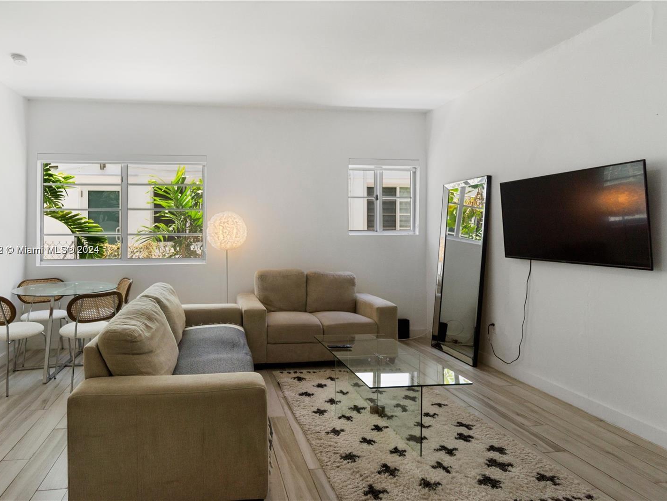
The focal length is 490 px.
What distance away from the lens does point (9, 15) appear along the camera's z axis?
3266 millimetres

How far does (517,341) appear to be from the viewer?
4.42m

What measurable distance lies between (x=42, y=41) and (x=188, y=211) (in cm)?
249

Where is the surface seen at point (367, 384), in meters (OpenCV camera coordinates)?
(0.19, 0.78, 2.85)

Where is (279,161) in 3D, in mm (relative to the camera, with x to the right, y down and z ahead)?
(-647, -1066, 5899)

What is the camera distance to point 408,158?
628 cm

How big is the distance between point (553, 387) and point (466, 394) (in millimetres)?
684

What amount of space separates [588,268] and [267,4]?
9.55ft

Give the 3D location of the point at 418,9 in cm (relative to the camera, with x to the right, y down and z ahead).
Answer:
(56, -160, 326)

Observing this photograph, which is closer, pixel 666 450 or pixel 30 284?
pixel 666 450

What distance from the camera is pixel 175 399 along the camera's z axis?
2191 mm

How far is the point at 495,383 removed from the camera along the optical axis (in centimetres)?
429

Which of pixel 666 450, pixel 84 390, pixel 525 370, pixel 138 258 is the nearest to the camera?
pixel 84 390

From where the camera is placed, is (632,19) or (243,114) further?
(243,114)

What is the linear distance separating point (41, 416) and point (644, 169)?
4.31 m

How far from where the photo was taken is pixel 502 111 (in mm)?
4658

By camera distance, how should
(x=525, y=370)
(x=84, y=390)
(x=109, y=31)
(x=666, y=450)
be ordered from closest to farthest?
1. (x=84, y=390)
2. (x=666, y=450)
3. (x=109, y=31)
4. (x=525, y=370)

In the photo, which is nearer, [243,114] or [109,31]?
[109,31]

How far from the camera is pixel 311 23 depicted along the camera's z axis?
3.45 meters

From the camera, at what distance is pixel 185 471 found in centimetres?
219

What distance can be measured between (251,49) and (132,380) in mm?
2780

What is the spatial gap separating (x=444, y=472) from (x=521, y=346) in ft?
6.77

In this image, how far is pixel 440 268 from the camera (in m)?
5.71
